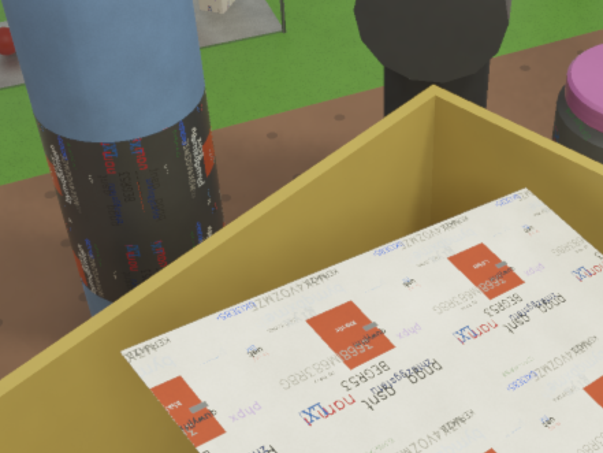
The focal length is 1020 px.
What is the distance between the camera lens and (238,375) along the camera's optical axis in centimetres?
33.4

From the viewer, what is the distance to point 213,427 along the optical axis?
1.038ft

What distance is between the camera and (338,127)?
0.77m

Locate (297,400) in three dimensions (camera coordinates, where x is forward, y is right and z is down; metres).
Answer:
(0.332, -0.001, 0.057)

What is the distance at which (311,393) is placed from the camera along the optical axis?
0.34 m

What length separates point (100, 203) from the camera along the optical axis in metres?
0.53

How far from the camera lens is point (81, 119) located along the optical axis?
0.50 metres

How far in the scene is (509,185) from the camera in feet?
1.61

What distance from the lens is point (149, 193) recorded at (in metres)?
0.53

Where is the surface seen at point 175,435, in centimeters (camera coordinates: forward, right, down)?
(46.4, -5.6, 9.4)

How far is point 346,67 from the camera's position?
2419mm

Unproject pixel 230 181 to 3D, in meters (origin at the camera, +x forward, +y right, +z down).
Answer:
(0.726, -0.050, -0.032)
